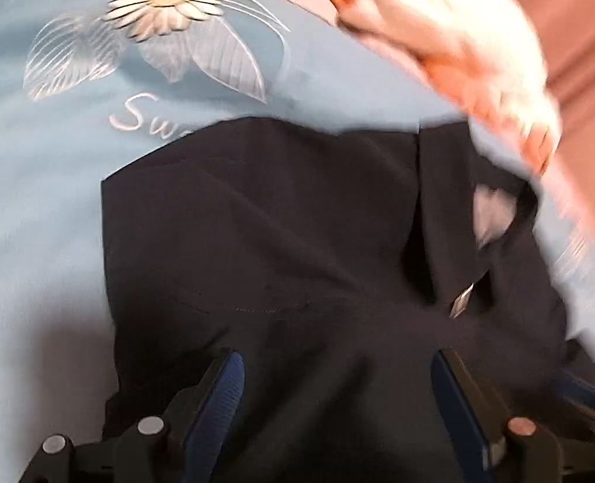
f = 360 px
> How far apart, point to point, are the surface at (x=233, y=265) and the surface at (x=246, y=325)?
3.1 cm
> Depth ordering question: the surface at (x=246, y=325) in front of the surface at (x=301, y=177) relative to the camera?
Yes
> I'd like the distance from the camera to the surface at (x=138, y=294).
15.8 cm
